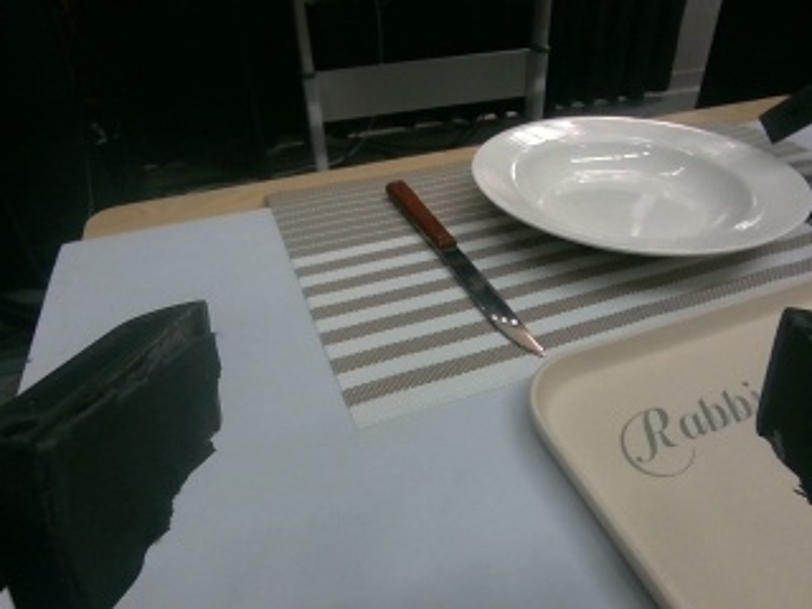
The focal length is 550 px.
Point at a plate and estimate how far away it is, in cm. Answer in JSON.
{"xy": [628, 183], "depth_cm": 41.5}
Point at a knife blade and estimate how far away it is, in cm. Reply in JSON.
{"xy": [485, 298], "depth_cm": 30.9}
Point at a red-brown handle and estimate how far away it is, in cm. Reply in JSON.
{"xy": [402, 194], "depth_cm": 40.2}
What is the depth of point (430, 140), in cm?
220.9
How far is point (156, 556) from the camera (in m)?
0.195
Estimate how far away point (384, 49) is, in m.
1.871
